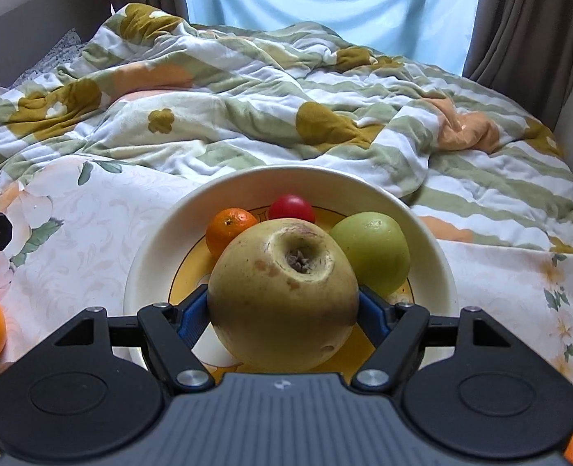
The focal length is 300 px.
closer to camera: the cream bowl at 154,252 or the large yellow apple at 283,289? Between the cream bowl at 154,252 and the large yellow apple at 283,289, the lens is nearest to the large yellow apple.
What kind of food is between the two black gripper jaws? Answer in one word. fruit
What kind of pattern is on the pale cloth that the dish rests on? a floral pattern
Which sits closer to the camera, the small red fruit at 292,207 or the green apple at 372,246, in this frame? The small red fruit at 292,207 and the green apple at 372,246 differ in depth, and the closer of them is the green apple.
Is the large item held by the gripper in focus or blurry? in focus
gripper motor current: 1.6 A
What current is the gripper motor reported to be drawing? 1.6 A
